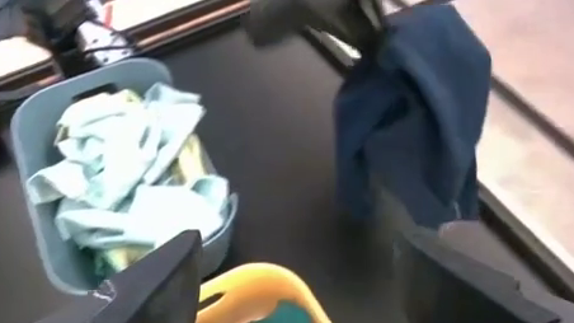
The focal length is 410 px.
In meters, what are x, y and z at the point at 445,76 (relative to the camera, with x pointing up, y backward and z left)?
(0.066, -0.335, -0.124)

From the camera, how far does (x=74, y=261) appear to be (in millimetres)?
424

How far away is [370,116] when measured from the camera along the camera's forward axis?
38.7cm

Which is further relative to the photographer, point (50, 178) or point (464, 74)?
point (50, 178)

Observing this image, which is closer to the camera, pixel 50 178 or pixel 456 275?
pixel 456 275

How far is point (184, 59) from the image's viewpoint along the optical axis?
69.1 cm

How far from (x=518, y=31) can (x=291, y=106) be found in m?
1.873

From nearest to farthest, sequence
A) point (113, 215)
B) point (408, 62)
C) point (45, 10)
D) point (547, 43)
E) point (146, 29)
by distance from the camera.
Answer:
point (408, 62)
point (113, 215)
point (45, 10)
point (146, 29)
point (547, 43)

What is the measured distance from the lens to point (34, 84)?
658mm

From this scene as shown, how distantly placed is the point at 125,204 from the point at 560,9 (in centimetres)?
242.8

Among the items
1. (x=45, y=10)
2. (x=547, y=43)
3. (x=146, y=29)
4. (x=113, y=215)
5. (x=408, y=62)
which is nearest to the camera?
(x=408, y=62)

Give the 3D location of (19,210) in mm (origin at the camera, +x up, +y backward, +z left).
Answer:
(-65, -531, 356)

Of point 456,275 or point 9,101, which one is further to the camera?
point 9,101

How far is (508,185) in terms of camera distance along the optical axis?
1.565 meters

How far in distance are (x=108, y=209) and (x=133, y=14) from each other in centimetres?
48.7

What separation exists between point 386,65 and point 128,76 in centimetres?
36.8

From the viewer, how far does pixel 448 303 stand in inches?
3.23

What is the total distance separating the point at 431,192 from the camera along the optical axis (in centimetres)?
39.8

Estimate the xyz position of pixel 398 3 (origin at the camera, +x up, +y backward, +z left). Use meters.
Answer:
(0.795, -2.149, -0.558)

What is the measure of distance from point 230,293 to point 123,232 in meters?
0.125

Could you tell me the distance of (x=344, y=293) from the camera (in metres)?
0.471

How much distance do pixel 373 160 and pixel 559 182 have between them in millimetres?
1492

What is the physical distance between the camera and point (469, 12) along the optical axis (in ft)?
6.987
